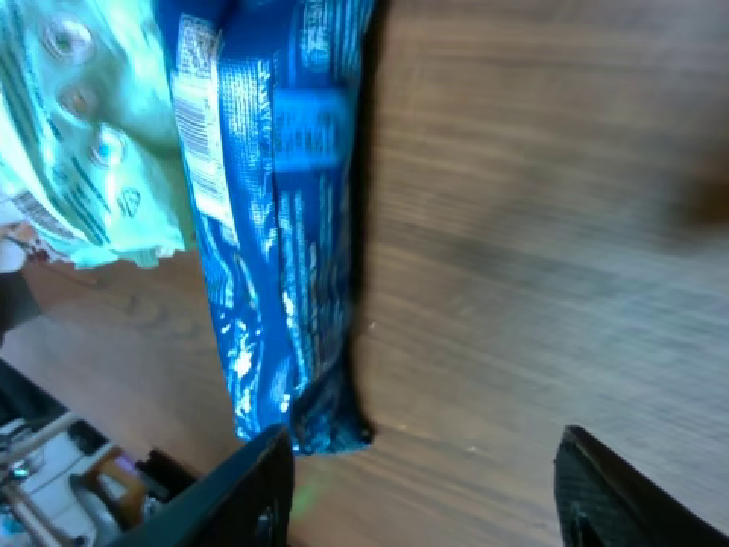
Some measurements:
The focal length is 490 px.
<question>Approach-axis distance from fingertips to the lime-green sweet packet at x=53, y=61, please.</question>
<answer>7.8 cm</answer>
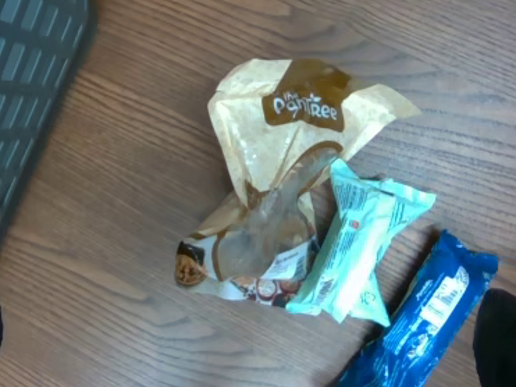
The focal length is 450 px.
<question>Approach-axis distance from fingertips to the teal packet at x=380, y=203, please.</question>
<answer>21.4 cm</answer>
